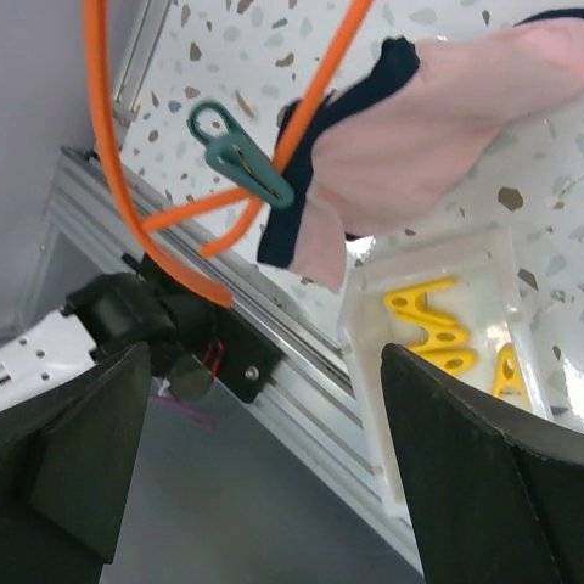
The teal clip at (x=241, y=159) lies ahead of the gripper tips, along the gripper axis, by 3 inches.
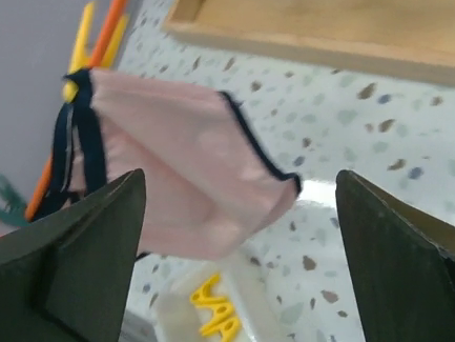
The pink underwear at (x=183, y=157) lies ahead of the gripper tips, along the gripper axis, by 3 inches.
